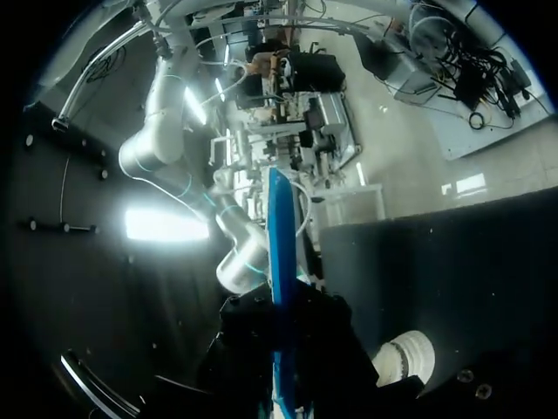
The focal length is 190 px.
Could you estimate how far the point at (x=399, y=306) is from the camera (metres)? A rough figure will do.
~0.2 m
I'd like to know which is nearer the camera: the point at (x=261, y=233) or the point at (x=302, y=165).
the point at (x=261, y=233)
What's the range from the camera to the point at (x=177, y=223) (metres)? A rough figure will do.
~2.7 m
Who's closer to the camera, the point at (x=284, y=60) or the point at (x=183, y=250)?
the point at (x=284, y=60)
